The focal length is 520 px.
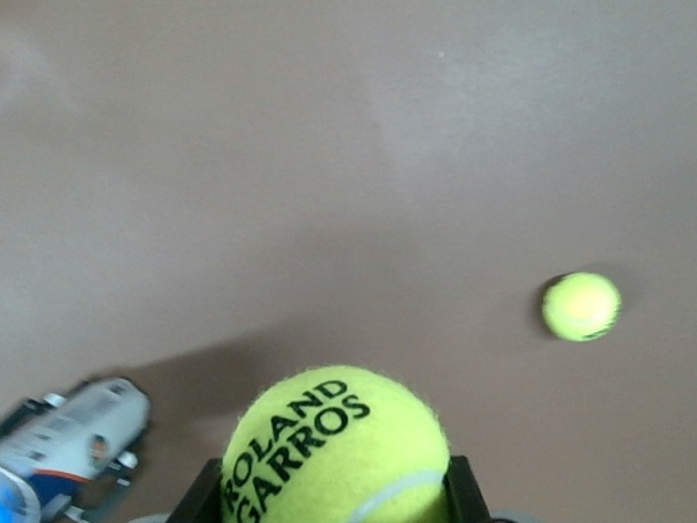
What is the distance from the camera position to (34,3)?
0.529 meters

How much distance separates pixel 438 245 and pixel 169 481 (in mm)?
411

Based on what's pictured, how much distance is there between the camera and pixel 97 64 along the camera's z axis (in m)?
0.533

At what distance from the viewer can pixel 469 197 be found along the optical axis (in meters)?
0.524

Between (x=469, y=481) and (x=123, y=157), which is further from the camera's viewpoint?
(x=123, y=157)

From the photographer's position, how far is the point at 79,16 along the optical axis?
52.7 centimetres

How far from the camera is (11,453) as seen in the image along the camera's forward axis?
0.399 metres

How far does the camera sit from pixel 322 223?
54.0 cm

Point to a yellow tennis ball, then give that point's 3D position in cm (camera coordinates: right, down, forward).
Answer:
[335, 480], at (-0.3, 5.0, 11.7)

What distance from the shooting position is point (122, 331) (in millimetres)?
575

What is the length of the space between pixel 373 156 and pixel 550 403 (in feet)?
1.068

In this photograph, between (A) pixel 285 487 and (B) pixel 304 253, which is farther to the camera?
(B) pixel 304 253

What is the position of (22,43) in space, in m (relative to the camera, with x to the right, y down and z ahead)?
(-0.320, -0.213, 0.535)

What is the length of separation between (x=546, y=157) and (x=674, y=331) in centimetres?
23.1

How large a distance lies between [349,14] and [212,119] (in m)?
0.167

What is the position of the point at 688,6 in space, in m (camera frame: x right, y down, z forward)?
(0.316, -0.238, 0.480)

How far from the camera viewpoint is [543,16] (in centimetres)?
49.3

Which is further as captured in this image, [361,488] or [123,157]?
[123,157]
